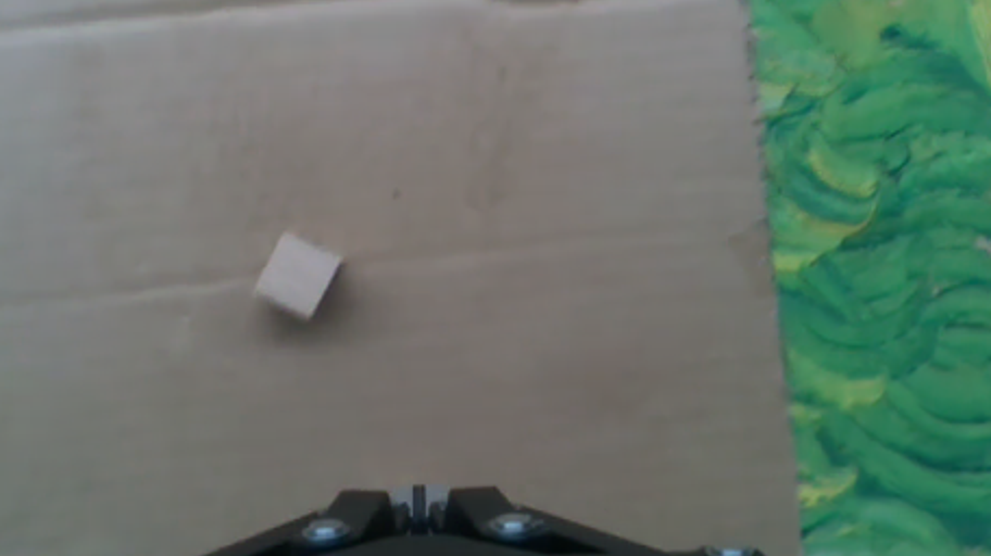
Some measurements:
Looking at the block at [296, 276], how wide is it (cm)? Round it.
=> 2 centimeters.
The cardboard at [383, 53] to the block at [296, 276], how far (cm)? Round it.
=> 8 centimeters.
